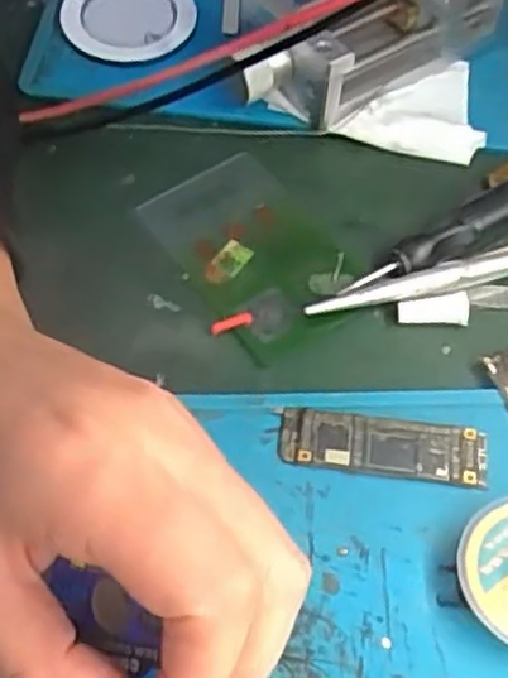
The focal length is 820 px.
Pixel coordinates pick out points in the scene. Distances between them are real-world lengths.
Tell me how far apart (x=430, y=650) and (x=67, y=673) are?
4.21 inches

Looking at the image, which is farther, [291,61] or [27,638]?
[291,61]

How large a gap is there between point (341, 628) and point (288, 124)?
0.654 feet

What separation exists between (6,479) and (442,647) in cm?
13.5

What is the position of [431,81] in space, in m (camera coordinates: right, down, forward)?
(0.072, -0.105, 0.348)

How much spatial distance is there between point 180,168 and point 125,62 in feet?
0.194

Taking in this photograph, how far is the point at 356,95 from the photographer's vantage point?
13.10 inches

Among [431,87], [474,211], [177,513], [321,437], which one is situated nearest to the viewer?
[177,513]

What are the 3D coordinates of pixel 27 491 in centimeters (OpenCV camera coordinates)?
(-4.8, 3.2, 16.8)

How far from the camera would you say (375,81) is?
13.22 inches

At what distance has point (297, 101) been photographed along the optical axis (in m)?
0.336

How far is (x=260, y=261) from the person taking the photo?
0.303 m

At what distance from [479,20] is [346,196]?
103mm

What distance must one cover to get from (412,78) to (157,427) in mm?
220

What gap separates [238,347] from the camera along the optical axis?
28.2 cm

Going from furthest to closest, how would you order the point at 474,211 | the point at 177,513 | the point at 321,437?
the point at 474,211 > the point at 321,437 > the point at 177,513

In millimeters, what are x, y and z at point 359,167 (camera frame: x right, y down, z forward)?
(41, -66, 329)

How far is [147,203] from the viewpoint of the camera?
1.027 feet

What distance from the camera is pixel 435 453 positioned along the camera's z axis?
10.13 inches

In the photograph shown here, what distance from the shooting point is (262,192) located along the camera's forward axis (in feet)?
1.049

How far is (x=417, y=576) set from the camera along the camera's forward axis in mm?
239

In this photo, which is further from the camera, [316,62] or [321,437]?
[316,62]

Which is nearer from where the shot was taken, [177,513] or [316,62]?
[177,513]
